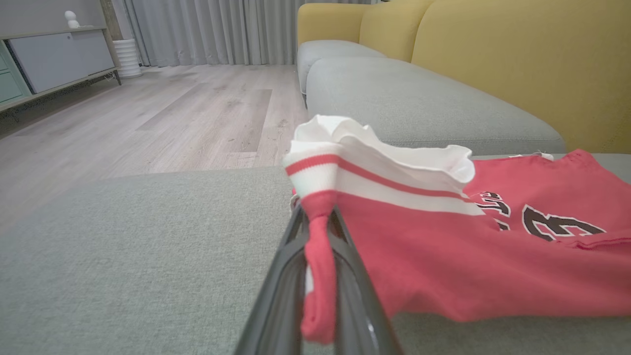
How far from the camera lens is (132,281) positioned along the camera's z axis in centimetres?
17.3

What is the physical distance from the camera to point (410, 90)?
2.218 feet

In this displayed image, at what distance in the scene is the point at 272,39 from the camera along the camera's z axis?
305.5 centimetres

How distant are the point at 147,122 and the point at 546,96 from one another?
72.82 inches

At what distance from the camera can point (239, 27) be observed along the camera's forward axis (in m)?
2.949

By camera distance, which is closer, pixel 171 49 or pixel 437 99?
pixel 437 99

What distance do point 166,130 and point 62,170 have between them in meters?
0.497

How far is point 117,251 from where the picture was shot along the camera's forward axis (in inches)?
7.79

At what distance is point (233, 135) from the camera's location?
128.9 cm

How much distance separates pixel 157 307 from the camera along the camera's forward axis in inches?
6.13

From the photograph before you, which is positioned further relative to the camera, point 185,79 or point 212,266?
point 185,79

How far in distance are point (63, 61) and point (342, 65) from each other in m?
1.996

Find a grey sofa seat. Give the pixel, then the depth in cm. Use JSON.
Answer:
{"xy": [419, 108], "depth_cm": 57.1}

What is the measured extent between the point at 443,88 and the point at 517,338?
29.54 inches

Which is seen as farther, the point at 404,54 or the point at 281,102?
the point at 281,102

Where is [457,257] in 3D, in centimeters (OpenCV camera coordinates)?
(7.1, 3.4, 11.8)

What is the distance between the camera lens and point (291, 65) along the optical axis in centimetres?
306.2

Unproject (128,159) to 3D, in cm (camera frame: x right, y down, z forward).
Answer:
(-84.1, -12.5, 106.5)
